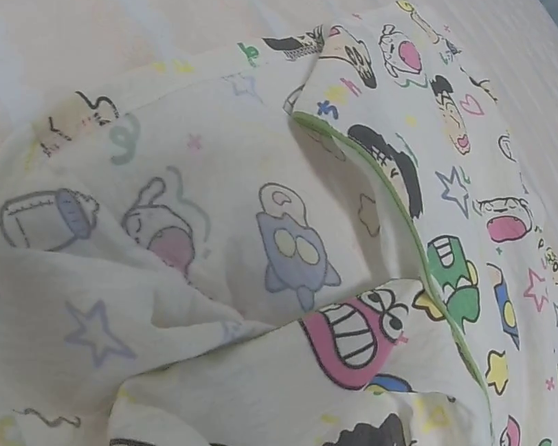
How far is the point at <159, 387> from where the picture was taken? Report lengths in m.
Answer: From the lens, the point at <159, 387> is about 0.092 m away.
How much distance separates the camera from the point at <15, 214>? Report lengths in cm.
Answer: The range from the camera to the point at <15, 214> is 9.3 cm.
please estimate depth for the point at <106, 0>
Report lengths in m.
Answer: The depth of the point at <106, 0> is 0.162 m.
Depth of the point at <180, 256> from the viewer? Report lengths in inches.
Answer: The point at <180, 256> sits 5.0 in from the camera.
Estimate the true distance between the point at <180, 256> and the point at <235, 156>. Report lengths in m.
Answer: Taking depth into account, the point at <180, 256> and the point at <235, 156> are 0.055 m apart.
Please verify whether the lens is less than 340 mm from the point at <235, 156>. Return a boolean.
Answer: True
